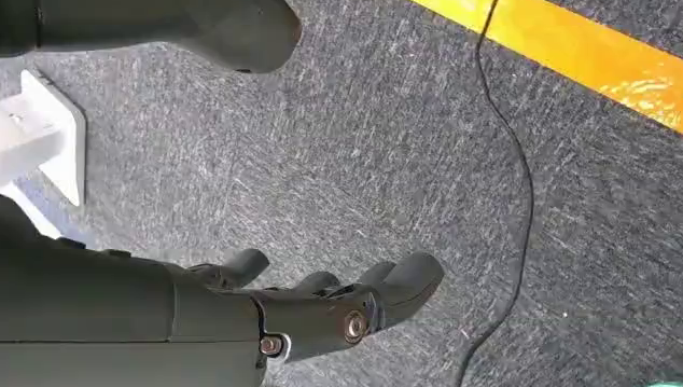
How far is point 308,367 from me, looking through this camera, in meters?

0.92 m

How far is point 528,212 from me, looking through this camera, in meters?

0.58 m

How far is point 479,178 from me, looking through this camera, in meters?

0.60 m

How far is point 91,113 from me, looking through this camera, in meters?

1.05 m

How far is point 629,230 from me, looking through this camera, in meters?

0.53 m

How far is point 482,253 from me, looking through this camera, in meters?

0.63 m

